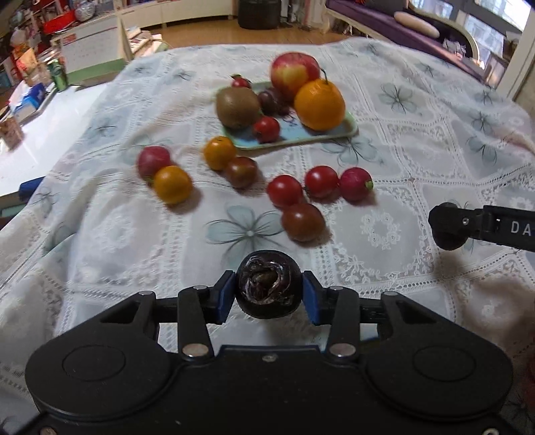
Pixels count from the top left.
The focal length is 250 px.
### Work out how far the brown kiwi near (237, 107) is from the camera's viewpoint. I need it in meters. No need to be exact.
I'd say 0.29 m.

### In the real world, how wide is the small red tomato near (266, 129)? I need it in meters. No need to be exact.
Just about 0.03 m.

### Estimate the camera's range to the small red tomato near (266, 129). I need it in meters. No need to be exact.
It's 0.29 m away.

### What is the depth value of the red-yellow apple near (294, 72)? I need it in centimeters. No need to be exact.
Looks like 30 cm.

